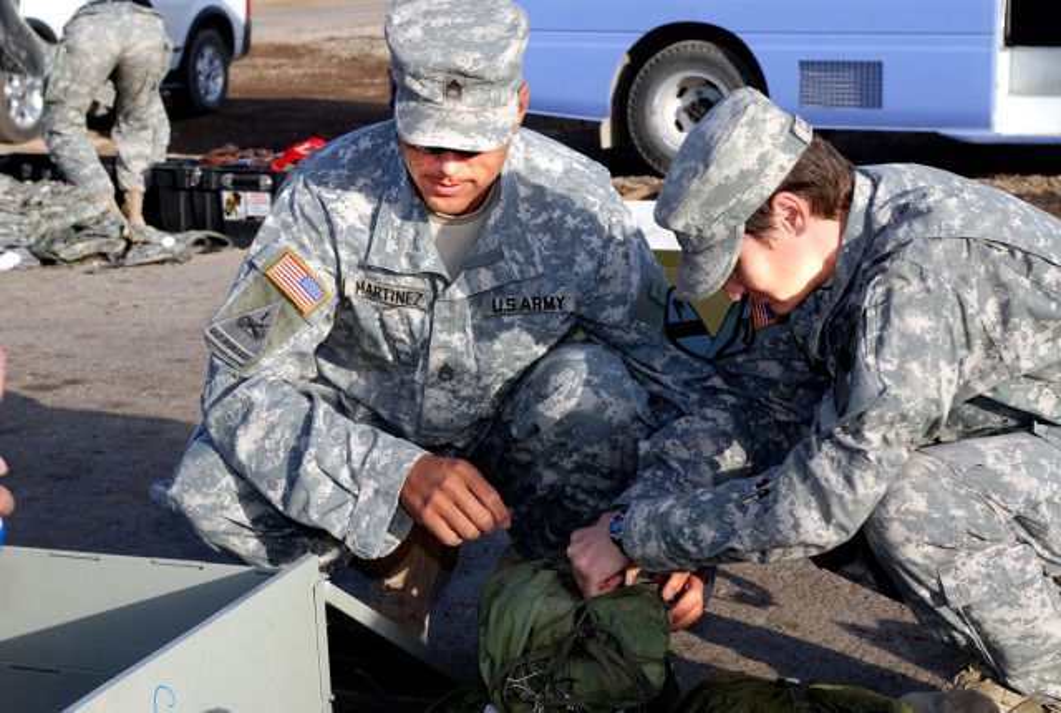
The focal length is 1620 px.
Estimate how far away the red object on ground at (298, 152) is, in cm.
773.4
